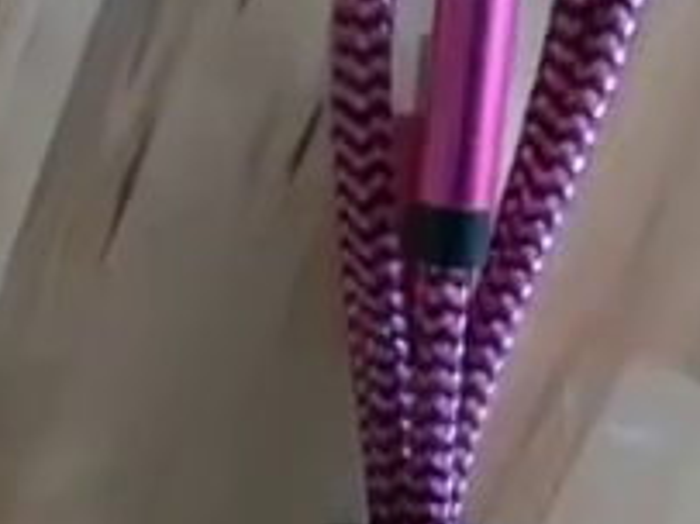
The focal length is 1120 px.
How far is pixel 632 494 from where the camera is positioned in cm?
9.9

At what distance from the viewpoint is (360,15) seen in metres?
0.090

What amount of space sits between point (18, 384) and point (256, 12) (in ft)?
0.122

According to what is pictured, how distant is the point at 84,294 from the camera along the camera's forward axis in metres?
0.095

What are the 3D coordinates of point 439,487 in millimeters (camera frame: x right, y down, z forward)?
(7, 19, 90)

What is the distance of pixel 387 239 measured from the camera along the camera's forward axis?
0.091 metres

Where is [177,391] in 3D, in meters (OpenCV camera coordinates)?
(-0.015, 0.011, 0.096)

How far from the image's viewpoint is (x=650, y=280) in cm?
9.9

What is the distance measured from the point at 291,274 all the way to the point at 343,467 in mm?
18

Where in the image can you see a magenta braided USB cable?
(439,277)

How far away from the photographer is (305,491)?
97 millimetres

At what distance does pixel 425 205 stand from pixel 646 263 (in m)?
0.022

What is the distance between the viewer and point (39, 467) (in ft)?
0.311

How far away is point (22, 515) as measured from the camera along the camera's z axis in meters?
0.095
